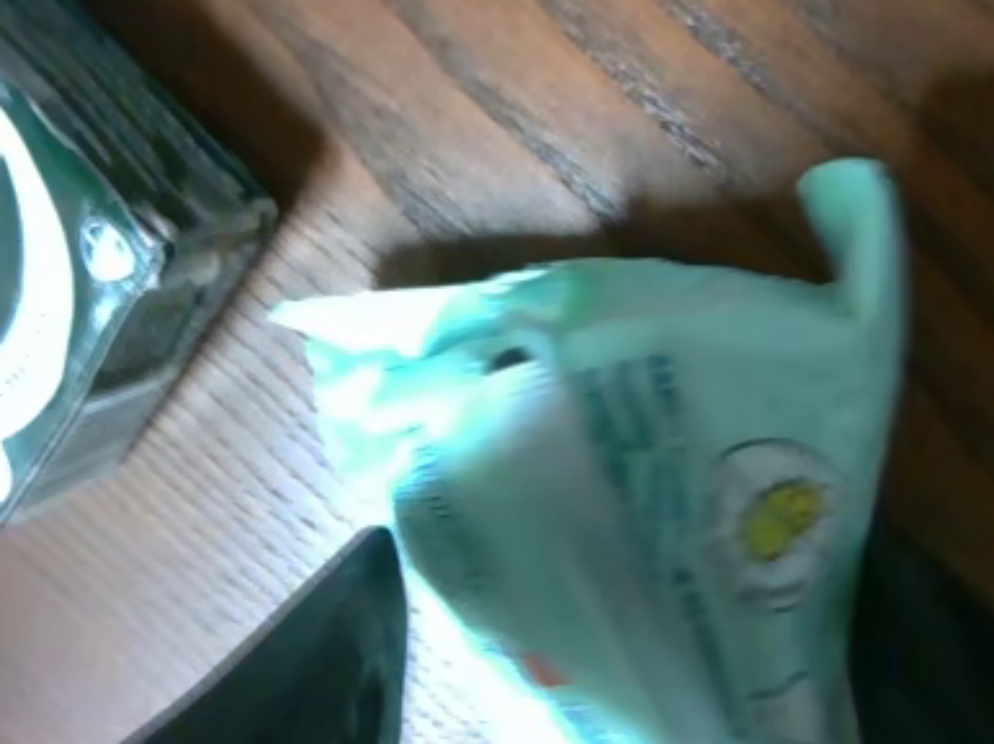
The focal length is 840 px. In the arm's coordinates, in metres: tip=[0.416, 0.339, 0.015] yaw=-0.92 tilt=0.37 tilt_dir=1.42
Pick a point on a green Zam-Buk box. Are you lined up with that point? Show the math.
Green Zam-Buk box: pixel (27, 222)
Where the gripper would land: (593, 586)
Offset right in the image ≈ -0.073 m
Offset up in the image ≈ 0.040 m
Image right, in the arm's axes = (cos(yaw), sin(yaw)) = (cos(-0.92), sin(-0.92)) = (0.606, -0.796)
Image up, in the arm's axes = (-sin(yaw), cos(yaw)) = (0.796, 0.606)
Move = offset right × image right + offset up × image up = -0.073 × (0.606, -0.796) + 0.040 × (0.796, 0.606) = (-0.012, 0.082) m
Target = tip + move = (0.416, 0.339) + (-0.012, 0.082) = (0.404, 0.421) m
Length of the move = √((-0.012)² + 0.082²) = 0.083 m
Lined up (within 0.02 m)? 0.083 ≥ 0.02, so no
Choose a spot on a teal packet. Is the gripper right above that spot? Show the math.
Teal packet: pixel (611, 415)
Where the gripper would land: (593, 586)
Offset right in the image ≈ 0.005 m
Offset up in the image ≈ 0.025 m
Image right, in the arm's axes = (cos(yaw), sin(yaw)) = (cos(-0.92), sin(-0.92)) = (0.606, -0.796)
Image up, in the arm's axes = (-sin(yaw), cos(yaw)) = (0.796, 0.606)
Move = offset right × image right + offset up × image up = 0.005 × (0.606, -0.796) + 0.025 × (0.796, 0.606) = (0.023, 0.011) m
Target = tip + move = (0.416, 0.339) + (0.023, 0.011) = (0.439, 0.350) m
Length of the move = √(0.023² + 0.011²) = 0.025 m
Lined up (within 0.02 m)? 0.025 ≥ 0.02, so no
